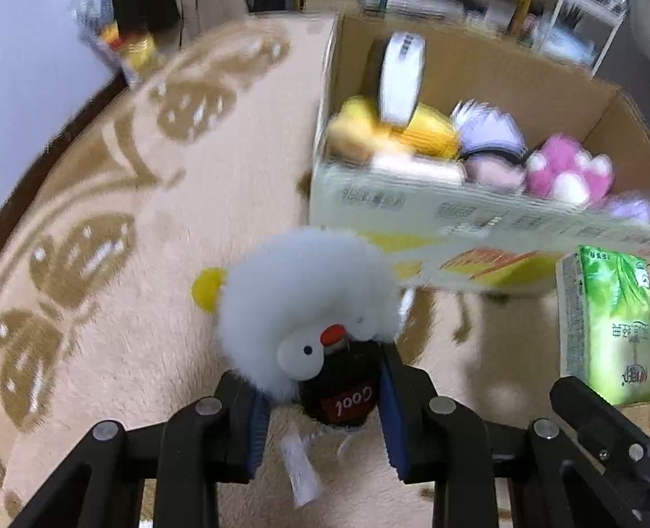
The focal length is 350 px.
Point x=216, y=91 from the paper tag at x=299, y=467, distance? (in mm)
Approximately 356 mm
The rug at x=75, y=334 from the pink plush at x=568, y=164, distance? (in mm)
Approximately 406 mm
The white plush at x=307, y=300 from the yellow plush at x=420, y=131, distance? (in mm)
Approximately 162 mm
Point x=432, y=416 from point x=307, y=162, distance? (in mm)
Approximately 241 mm
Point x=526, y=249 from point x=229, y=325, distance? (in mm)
Approximately 160 mm
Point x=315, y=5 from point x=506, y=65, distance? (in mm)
Approximately 910 mm
